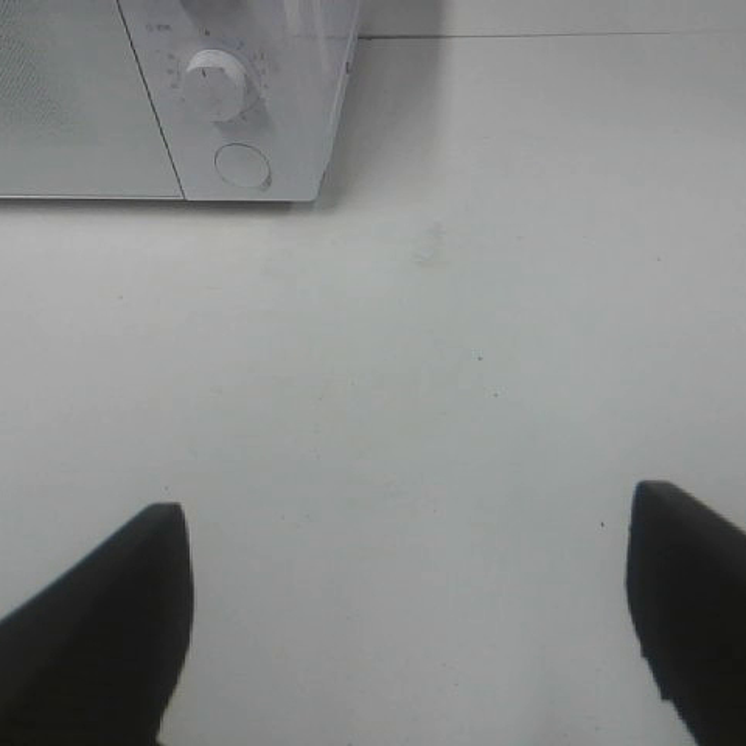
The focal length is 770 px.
Assuming the axes x right, y down, z forward, what is the location of the round button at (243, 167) in inches relative to the camera?
(-4.0, -4.6, 20.1)

